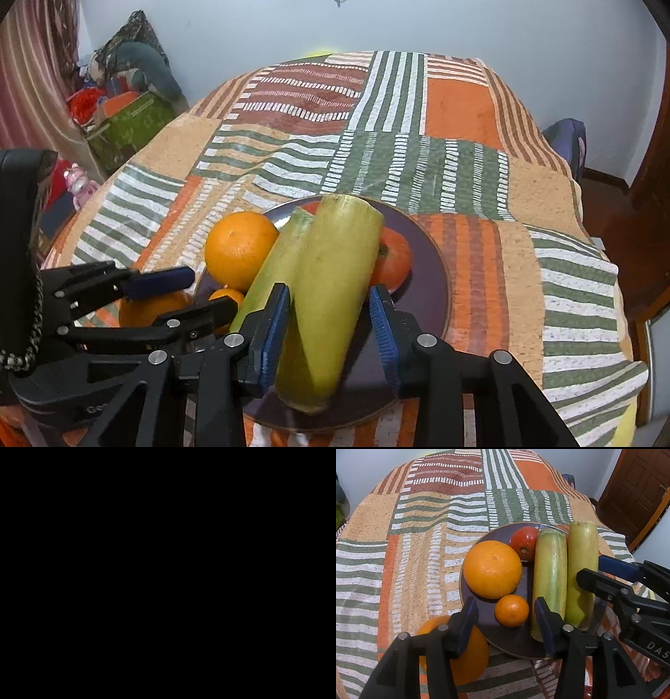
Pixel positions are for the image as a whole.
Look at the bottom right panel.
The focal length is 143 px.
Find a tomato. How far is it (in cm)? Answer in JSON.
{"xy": [524, 543], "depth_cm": 16.7}
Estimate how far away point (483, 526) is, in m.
0.245
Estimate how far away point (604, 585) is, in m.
0.092
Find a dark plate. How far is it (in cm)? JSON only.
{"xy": [469, 590], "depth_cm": 15.4}
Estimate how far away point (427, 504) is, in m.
0.232
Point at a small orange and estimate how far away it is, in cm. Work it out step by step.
Position in the image: (511, 610)
Endpoints: (494, 608), (529, 613)
Apparent size = sqrt((529 - 494)^2 + (613 - 608)^2) = 35 px
True size: about 3.4 cm
Depth = focal length * true size / apparent size = 143 * 3.4 / 35 = 13.9 cm
